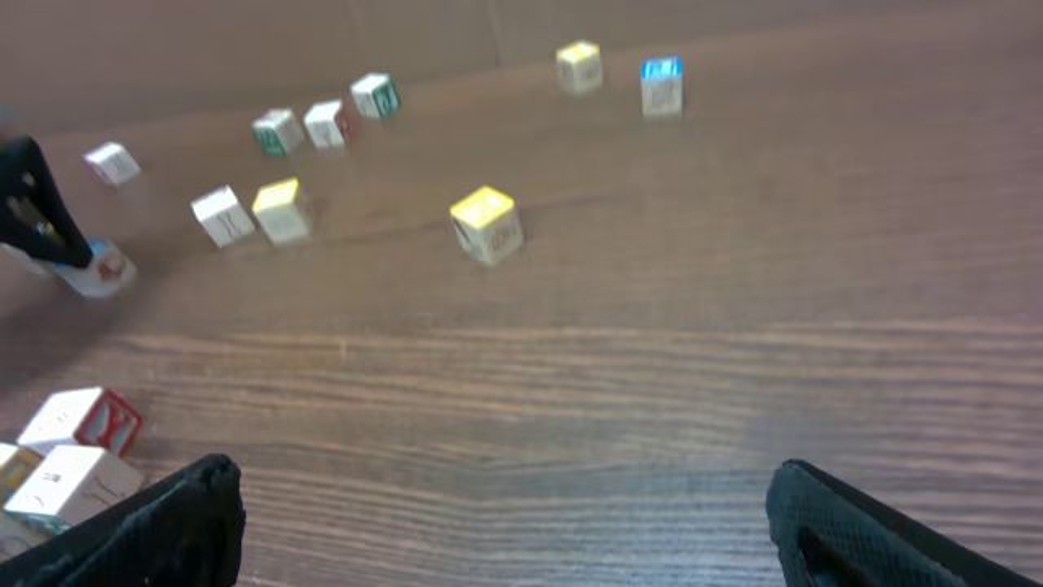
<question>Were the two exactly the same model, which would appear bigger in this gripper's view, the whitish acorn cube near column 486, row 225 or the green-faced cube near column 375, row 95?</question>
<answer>The whitish acorn cube</answer>
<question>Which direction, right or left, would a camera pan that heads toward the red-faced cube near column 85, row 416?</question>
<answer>Left</answer>
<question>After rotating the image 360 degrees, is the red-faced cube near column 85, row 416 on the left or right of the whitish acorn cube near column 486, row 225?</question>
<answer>Left</answer>
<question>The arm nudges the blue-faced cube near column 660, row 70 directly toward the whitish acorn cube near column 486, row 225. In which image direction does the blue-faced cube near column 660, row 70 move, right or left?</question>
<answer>Left</answer>
